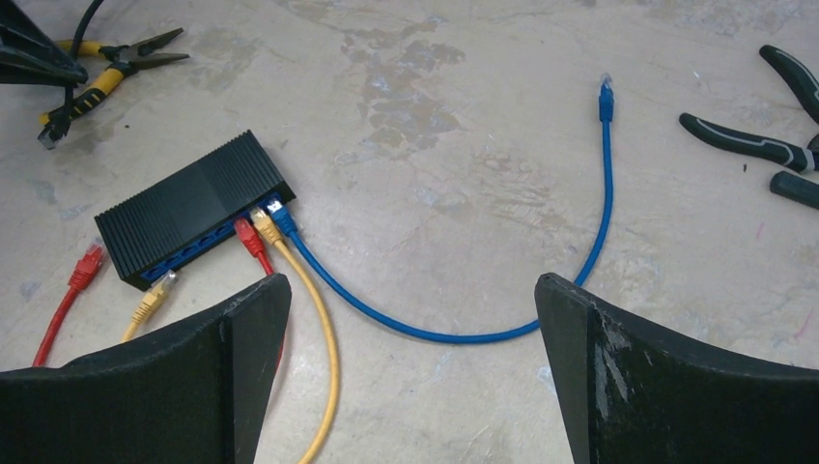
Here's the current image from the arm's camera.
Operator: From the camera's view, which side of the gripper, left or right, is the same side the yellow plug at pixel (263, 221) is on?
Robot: Left.
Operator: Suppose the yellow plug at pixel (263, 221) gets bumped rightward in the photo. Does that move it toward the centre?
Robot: Yes.
